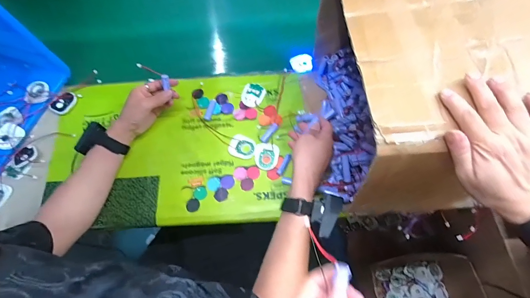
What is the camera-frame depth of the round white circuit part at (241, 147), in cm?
64.0
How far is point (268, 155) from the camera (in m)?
0.627
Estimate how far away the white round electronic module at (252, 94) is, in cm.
68.3
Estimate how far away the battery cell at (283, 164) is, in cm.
62.0
